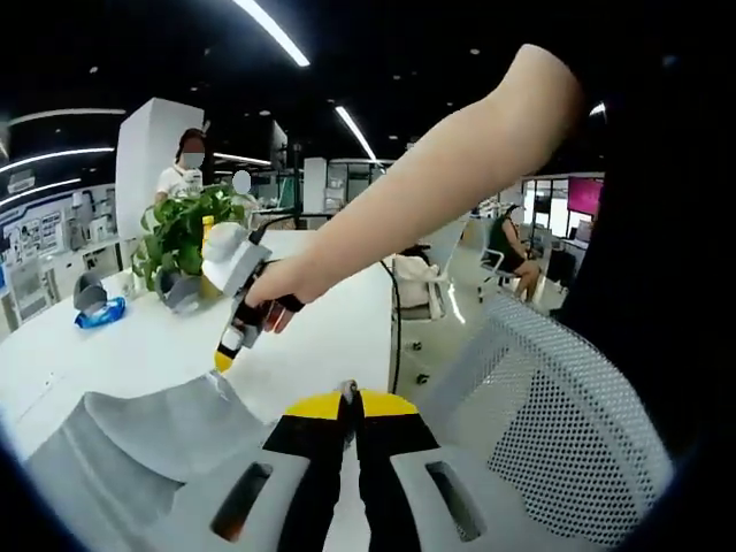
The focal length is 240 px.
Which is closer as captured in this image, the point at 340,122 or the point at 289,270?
the point at 289,270

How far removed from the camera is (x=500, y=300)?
17.5 cm

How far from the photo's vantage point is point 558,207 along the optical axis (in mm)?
3340

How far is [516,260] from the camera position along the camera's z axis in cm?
214.3

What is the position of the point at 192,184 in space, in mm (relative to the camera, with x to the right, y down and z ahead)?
(-1148, -660, 1302)

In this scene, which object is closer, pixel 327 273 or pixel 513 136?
pixel 513 136

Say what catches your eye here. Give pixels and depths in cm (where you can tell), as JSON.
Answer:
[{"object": "white mesh chair", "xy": [564, 437]}, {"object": "person", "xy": [184, 173], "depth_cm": 121.6}, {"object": "towel", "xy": [138, 444]}]

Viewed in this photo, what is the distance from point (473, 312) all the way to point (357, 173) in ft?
14.837

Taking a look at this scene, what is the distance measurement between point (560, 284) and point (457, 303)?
8.136 ft

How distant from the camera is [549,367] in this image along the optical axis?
11.6 cm

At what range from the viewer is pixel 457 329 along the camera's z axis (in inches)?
79.32

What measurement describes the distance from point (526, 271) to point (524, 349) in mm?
2663

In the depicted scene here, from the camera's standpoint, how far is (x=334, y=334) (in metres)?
0.440

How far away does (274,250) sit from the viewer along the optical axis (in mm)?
1077

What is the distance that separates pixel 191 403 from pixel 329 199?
6.474m

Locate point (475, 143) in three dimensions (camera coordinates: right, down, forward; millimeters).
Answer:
(101, -118, 168)

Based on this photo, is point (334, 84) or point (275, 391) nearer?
point (275, 391)

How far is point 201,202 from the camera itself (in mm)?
518
